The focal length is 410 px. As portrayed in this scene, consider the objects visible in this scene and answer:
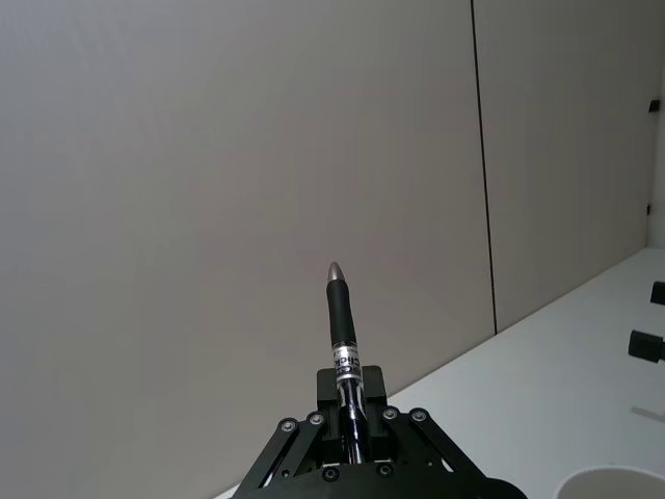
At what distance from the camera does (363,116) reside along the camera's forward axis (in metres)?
0.42

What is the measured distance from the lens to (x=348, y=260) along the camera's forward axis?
44.1 cm

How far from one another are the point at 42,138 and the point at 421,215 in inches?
14.46

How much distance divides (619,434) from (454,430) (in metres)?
0.16

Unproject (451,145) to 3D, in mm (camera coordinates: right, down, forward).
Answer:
(138, -116, 482)

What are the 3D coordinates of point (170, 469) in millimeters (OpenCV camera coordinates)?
(-156, 216, 387)

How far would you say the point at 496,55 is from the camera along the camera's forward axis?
1.608 feet

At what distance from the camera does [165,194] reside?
342 millimetres

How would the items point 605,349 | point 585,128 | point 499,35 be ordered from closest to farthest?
point 499,35
point 605,349
point 585,128

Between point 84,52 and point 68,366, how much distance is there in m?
0.24

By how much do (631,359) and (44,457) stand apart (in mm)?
627

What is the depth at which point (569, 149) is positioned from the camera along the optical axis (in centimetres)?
59.3

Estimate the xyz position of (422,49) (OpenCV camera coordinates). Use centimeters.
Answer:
(9.5, -20.9, 43.7)

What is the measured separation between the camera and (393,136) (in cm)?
44.0

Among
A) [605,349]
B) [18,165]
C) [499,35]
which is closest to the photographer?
[18,165]

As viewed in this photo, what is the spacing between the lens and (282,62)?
0.37 metres

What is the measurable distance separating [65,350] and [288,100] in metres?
0.28

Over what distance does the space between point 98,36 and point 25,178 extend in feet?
0.38

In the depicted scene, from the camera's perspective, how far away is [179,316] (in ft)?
1.20

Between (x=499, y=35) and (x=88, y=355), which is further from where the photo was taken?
(x=499, y=35)

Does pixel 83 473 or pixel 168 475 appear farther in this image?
pixel 168 475

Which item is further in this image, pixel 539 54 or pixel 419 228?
pixel 539 54

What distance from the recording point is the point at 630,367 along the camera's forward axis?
0.49 meters
